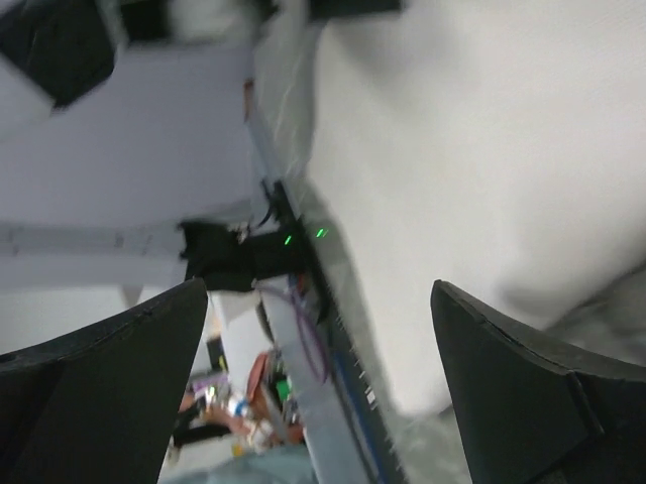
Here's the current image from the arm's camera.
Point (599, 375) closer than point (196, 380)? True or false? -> True
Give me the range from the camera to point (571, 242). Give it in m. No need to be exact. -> The range from the camera to point (571, 242) is 0.14 meters.
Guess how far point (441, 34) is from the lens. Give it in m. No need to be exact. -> From where the picture was taken, point (441, 34) is about 0.18 meters away.
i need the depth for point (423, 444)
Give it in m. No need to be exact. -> The camera sees point (423, 444) at a depth of 0.29 meters.
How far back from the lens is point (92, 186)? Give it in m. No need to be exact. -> The estimated depth of point (92, 186) from the camera is 0.68 meters.
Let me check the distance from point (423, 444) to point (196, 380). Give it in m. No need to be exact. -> The estimated distance from point (196, 380) to point (423, 444) is 2.52 meters.
